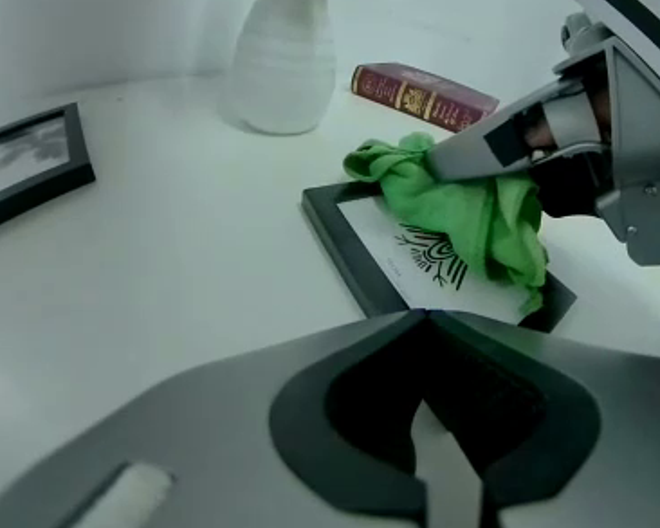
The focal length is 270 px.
sensor-to-surface at (612, 217) distance (m): 0.08
depth excess of the surface at (498, 49) over the surface at (251, 65) (m): 0.40
the surface at (500, 236) distance to camera (m): 0.13
the surface at (302, 74) observed depth (m): 0.20
the surface at (624, 217) depth estimate (m): 0.08
viewer distance to the surface at (383, 2) (m): 0.36
distance from the surface at (251, 65) to the surface at (383, 2) (m): 0.40
